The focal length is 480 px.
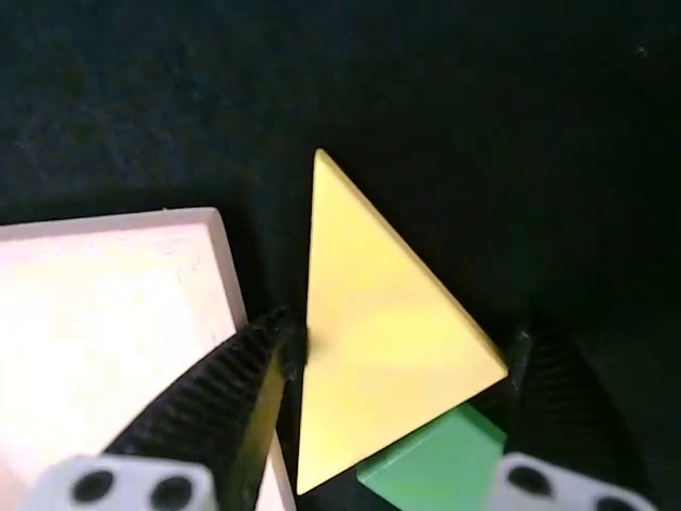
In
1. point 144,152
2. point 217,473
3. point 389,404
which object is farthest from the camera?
point 389,404

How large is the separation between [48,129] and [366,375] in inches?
3.65

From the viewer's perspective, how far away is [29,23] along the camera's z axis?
0.087 meters

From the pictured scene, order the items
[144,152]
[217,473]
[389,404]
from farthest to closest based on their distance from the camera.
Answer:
[389,404], [144,152], [217,473]

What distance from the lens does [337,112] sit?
9.5 centimetres

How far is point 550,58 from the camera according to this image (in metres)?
0.089

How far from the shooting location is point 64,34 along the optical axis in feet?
0.286

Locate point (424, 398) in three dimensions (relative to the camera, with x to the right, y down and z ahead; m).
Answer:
(0.024, 0.040, 0.130)

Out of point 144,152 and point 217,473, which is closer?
point 217,473

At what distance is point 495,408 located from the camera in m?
0.137

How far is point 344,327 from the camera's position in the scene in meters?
0.122

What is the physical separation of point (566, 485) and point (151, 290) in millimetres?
97

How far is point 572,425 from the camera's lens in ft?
0.281

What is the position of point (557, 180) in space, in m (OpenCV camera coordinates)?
(0.046, -0.014, 0.101)

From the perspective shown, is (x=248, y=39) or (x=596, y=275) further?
(x=596, y=275)

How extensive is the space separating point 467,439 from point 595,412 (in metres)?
0.053

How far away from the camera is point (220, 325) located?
124 millimetres

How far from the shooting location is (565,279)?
114 mm

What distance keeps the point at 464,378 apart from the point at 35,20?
0.396 ft

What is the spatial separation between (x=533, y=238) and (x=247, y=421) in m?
0.072

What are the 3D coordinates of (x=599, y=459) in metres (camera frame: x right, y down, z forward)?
(0.043, 0.034, 0.079)

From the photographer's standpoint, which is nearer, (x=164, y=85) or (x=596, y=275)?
(x=164, y=85)

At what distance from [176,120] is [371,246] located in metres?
0.049
